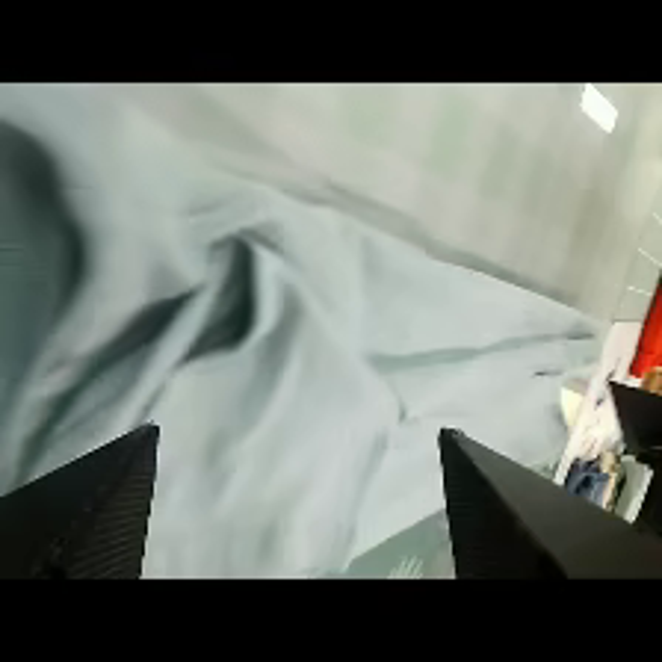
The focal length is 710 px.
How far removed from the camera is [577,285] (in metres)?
0.634

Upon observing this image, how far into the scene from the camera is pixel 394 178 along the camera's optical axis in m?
0.309

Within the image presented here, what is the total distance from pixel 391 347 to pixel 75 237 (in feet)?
0.688

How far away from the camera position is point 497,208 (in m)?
0.419

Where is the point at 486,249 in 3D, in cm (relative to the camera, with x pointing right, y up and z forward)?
(10.7, 5.6, 42.6)

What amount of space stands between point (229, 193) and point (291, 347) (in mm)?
80

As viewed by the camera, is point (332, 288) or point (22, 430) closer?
point (22, 430)

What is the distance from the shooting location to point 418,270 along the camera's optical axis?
1.174 ft

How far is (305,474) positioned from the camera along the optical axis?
0.341 metres

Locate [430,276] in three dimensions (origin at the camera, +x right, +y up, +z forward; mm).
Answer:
(64, 35, 372)

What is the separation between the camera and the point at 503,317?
1.623 feet

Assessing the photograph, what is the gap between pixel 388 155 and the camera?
0.980 ft

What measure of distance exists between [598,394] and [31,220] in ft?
2.922

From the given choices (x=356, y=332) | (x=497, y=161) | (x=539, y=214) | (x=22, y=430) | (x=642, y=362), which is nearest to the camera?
(x=22, y=430)

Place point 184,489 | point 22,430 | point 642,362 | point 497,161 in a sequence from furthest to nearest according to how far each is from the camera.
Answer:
point 642,362 > point 497,161 > point 184,489 > point 22,430

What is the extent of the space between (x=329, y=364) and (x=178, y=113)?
14.9 cm

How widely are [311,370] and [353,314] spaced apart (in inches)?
1.30

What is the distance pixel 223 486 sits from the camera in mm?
286

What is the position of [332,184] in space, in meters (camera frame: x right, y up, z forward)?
(0.009, 0.061, 0.274)

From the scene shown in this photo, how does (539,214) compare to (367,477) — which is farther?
(539,214)

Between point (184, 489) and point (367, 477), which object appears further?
point (367, 477)

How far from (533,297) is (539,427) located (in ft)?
0.730

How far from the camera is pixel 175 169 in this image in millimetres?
205
